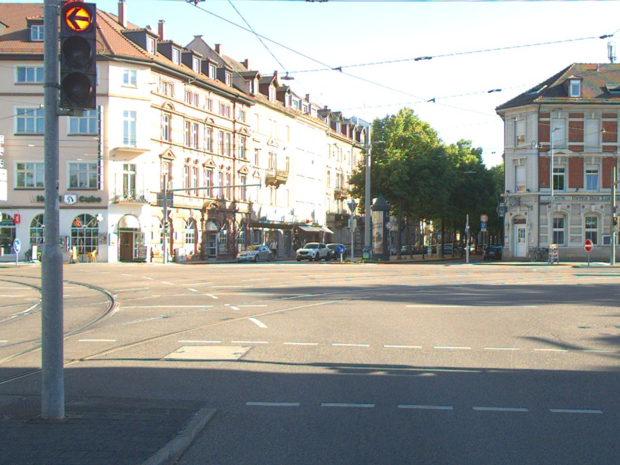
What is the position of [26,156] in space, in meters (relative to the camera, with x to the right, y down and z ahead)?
(-20.68, -5.33, 59.03)

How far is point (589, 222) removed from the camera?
5669 centimetres

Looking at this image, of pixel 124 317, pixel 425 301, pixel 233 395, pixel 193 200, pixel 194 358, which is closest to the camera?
pixel 233 395

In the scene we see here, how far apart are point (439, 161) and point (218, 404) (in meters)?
63.4

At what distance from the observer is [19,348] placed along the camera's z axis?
33.9 feet

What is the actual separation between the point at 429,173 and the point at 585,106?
53.5 ft

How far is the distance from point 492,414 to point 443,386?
4.05ft

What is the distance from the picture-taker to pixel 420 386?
7.83 m

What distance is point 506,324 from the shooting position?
43.8 feet

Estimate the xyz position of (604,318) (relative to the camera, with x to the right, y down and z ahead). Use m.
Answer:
(5.52, 1.55, 14.25)

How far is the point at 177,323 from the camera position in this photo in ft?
42.9

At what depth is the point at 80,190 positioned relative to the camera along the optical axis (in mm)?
58682

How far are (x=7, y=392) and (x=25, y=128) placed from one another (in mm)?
55301

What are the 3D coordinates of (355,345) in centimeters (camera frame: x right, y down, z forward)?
(62, 146, 1050)

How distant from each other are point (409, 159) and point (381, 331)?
5671cm

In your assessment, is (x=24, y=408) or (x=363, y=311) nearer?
(x=24, y=408)

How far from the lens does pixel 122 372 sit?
8334 millimetres

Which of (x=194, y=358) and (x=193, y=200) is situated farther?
(x=193, y=200)

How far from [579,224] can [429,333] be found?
157 feet

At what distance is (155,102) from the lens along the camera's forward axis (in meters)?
61.1

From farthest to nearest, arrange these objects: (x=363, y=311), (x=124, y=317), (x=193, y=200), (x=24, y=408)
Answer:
(x=193, y=200) → (x=363, y=311) → (x=124, y=317) → (x=24, y=408)

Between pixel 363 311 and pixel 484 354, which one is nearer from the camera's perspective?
pixel 484 354

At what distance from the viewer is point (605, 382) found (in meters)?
8.13
